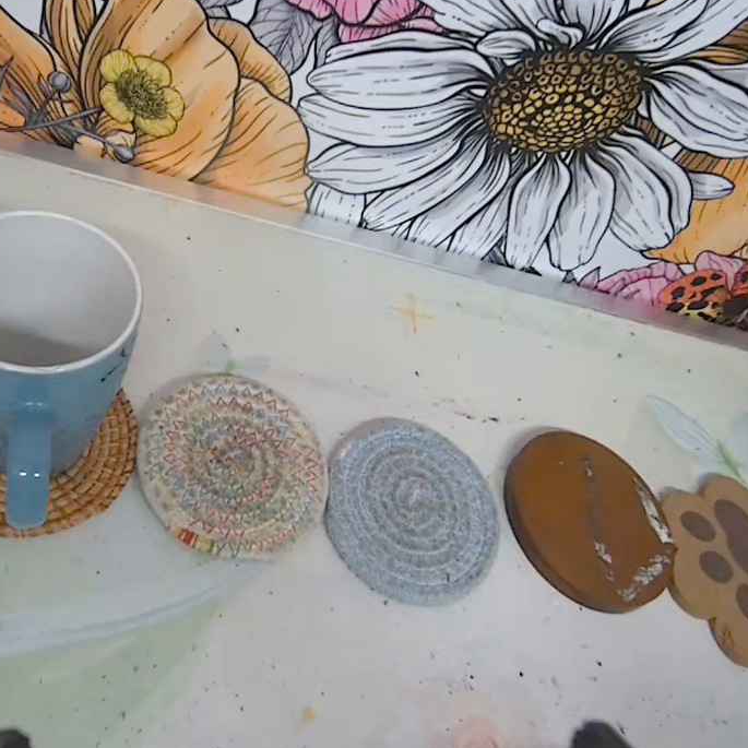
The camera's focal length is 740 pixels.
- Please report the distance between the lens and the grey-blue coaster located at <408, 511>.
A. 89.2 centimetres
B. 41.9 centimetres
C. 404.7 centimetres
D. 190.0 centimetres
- B
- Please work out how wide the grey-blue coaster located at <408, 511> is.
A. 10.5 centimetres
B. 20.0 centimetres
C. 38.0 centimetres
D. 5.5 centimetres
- A
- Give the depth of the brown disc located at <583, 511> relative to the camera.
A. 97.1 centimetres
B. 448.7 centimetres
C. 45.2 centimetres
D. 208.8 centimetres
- C
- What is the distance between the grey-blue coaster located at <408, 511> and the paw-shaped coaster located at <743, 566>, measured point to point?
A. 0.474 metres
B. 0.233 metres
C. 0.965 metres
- B
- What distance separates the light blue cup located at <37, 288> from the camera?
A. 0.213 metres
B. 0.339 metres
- B
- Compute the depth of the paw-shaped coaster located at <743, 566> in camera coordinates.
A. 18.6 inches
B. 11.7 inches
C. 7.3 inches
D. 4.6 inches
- A
